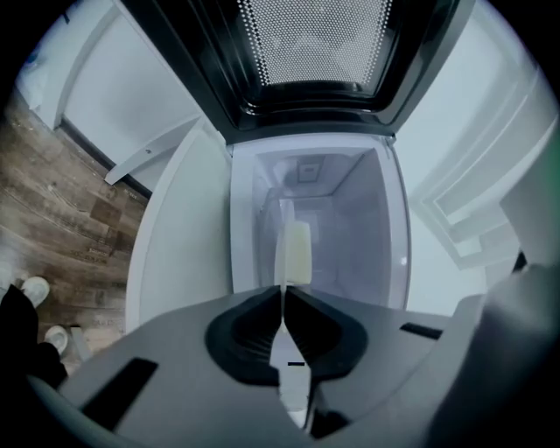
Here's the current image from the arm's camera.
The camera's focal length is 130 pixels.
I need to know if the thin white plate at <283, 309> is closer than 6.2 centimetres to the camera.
No
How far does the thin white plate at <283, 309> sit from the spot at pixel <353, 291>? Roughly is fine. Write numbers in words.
Twenty-one centimetres
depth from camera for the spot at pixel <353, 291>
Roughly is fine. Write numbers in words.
Twenty-four centimetres
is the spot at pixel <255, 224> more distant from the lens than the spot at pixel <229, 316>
Yes
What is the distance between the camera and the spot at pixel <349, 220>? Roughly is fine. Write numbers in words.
Twenty-seven centimetres
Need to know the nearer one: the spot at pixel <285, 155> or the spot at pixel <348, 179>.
The spot at pixel <285, 155>
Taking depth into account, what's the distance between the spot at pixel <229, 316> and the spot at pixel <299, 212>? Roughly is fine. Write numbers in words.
Thirty-six centimetres
